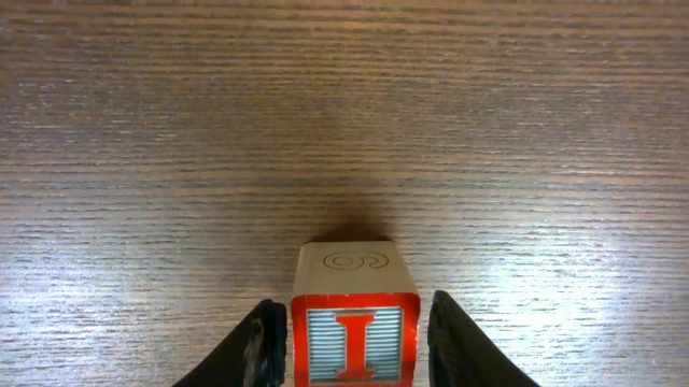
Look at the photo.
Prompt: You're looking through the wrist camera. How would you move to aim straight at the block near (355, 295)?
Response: 0.1 inches right and 0.6 inches up.

